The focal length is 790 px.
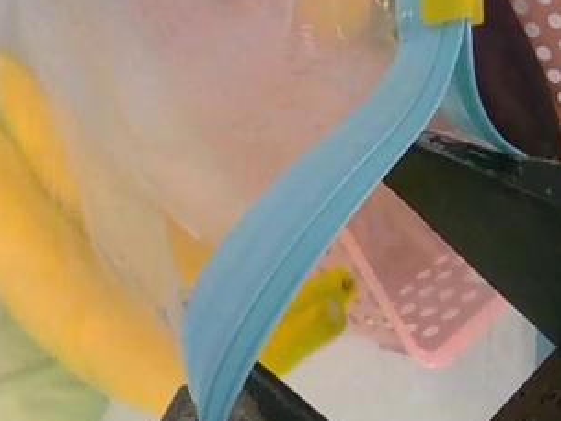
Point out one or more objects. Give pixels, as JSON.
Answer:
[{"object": "light blue zipper", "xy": [302, 210]}]

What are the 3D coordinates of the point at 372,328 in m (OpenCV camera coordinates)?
(0.044, 0.058, 0.384)

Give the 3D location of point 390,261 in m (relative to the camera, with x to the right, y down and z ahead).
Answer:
(0.055, 0.027, 0.407)

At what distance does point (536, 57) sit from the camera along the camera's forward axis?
46.5 centimetres

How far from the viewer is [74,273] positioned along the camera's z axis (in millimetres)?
253

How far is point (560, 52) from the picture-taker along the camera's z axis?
0.465 metres

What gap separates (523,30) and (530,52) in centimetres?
1.5

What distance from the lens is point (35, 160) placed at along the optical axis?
0.862 feet

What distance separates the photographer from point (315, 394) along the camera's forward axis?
1.410 feet

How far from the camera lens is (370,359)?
452mm

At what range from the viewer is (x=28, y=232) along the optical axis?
0.833ft

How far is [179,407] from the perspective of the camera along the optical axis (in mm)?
127
